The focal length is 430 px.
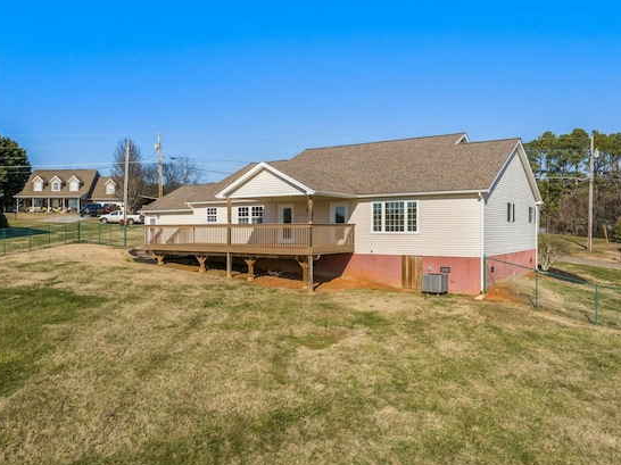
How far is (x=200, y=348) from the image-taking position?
431 inches

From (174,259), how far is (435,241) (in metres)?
14.4

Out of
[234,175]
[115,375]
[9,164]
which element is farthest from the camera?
[9,164]

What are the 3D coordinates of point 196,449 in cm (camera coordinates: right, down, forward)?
(-179, 341, 677)

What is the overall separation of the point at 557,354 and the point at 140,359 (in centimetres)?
1032

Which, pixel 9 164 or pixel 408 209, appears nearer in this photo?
pixel 408 209

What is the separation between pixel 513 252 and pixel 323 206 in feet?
31.3

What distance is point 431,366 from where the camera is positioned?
1009 cm

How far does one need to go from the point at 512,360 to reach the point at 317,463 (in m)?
6.25

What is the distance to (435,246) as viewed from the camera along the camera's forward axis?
18.0 meters

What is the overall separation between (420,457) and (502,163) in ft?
48.7

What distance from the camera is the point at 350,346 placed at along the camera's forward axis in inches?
449

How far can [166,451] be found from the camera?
672 cm

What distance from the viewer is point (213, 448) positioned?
268 inches

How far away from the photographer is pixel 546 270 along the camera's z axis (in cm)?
2526

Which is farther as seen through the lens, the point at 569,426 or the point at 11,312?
the point at 11,312

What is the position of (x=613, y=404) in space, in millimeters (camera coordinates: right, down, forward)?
(5936, 3362, 8364)

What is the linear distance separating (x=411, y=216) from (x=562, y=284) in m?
8.92

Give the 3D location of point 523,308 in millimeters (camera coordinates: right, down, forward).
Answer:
(7426, 2653, 14912)

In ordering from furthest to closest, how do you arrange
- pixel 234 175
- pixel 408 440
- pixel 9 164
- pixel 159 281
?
1. pixel 9 164
2. pixel 234 175
3. pixel 159 281
4. pixel 408 440

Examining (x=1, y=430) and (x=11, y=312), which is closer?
(x=1, y=430)

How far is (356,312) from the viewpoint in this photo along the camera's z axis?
1476 cm

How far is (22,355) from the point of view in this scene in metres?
9.78
